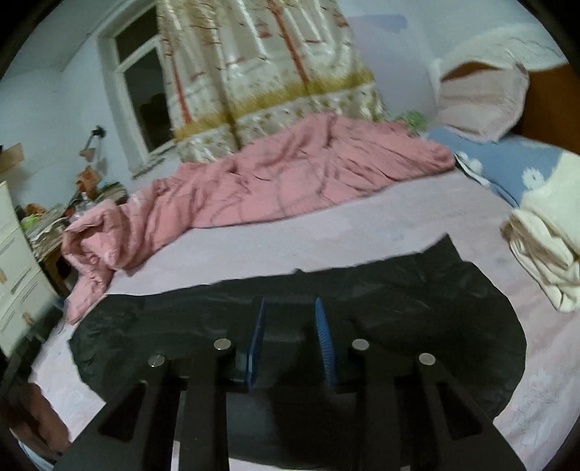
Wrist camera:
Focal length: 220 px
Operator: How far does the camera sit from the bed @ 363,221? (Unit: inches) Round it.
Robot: It's about 17 in away.
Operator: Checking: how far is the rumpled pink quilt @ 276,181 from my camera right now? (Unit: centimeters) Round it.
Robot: About 59 cm.
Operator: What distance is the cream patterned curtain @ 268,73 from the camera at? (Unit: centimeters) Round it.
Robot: Close to 88 cm.
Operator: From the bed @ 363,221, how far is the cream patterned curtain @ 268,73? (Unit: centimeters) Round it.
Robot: Roughly 97 cm.
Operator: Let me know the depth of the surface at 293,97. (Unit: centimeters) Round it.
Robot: It's 95 cm away.
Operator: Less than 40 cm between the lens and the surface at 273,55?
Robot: No
